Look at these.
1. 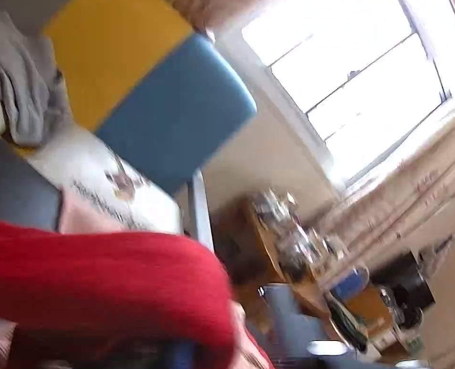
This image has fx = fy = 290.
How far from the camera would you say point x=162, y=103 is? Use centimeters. 90.3 centimetres
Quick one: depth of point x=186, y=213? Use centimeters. 96.8 centimetres
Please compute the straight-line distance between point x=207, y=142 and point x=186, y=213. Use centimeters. 25.5 centimetres
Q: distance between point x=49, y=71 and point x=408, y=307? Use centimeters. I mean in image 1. 267.6 centimetres
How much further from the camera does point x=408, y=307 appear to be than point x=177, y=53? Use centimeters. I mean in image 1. 103.7 centimetres
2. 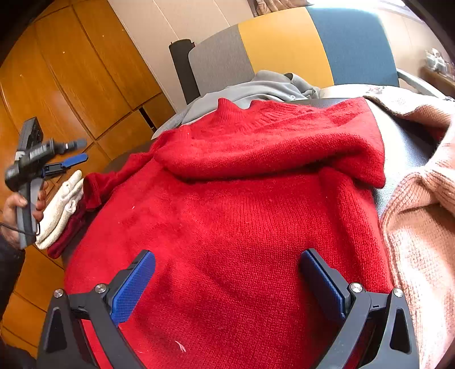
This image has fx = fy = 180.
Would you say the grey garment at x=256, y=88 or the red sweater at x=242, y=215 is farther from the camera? the grey garment
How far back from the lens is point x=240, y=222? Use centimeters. 13.7 centimetres
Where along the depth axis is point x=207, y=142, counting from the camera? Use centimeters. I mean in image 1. 101.0 centimetres
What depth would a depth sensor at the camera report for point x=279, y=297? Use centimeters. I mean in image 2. 9.0 centimetres
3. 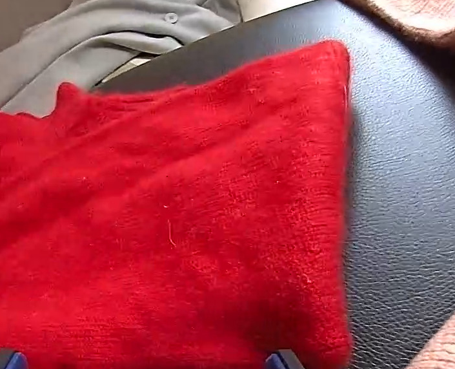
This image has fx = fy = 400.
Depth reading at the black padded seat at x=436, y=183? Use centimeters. 15.7 centimetres
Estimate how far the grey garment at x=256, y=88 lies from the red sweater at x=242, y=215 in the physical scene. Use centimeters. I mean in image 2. 66.2 centimetres
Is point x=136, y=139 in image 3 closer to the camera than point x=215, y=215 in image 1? yes
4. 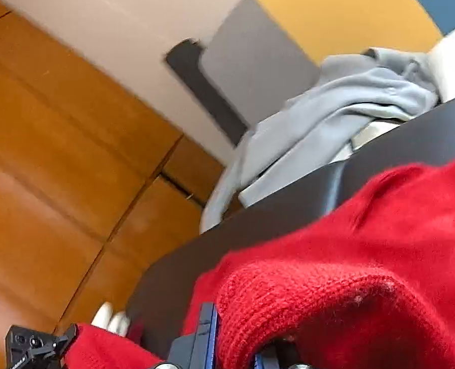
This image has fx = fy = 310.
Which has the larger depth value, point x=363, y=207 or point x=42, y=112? point x=42, y=112
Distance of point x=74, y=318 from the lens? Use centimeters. 100.4 centimetres
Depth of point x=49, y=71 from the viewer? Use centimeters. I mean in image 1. 67.2 centimetres
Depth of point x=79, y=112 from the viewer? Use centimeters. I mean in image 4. 137.5 centimetres
